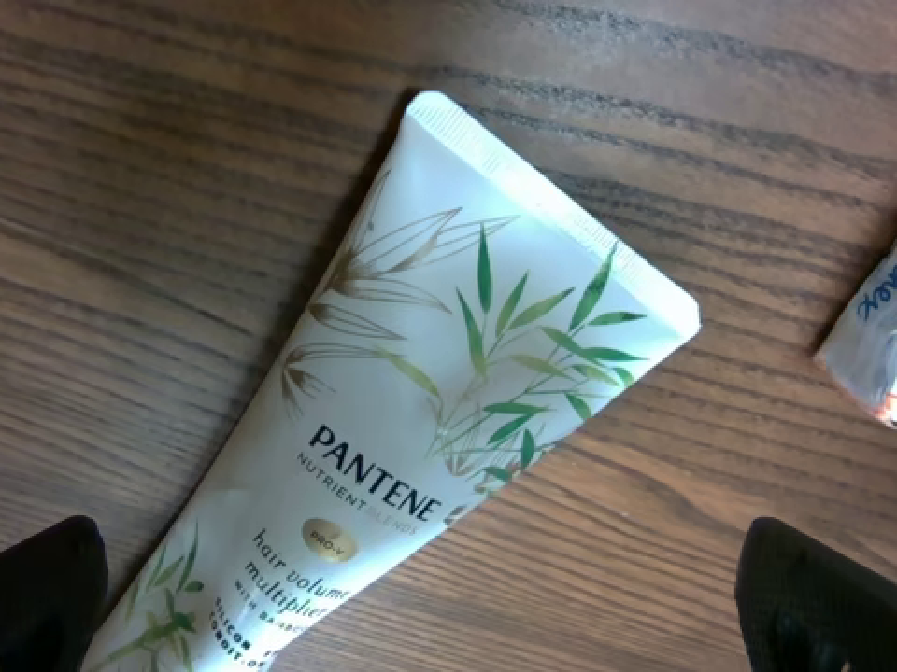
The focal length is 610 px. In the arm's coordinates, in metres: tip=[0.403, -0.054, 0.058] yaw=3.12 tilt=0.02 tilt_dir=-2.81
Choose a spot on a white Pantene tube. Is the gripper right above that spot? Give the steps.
White Pantene tube: at (492, 316)
Going straight down, the gripper lands at: (401, 435)
Gap right in the image ≈ 0.019 m
Gap up in the image ≈ 0.022 m
Image right, in the arm's axes = (cos(yaw), sin(yaw)) = (cos(3.12), sin(3.12)) = (-1.000, 0.022)
Image up, in the arm's axes = (-sin(yaw), cos(yaw)) = (-0.022, -1.000)
Move = gap right · image right + gap up · image up = 0.019 · (-1.000, 0.022) + 0.022 · (-0.022, -1.000) = (-0.019, -0.022) m
Goal = tip + move = (0.403, -0.054) + (-0.019, -0.022) = (0.384, -0.076) m
Distance to move = √((-0.019)² + (-0.022)²) = 0.029 m
Lined up (within 0.02 m)? 0.029 ≥ 0.02, so no
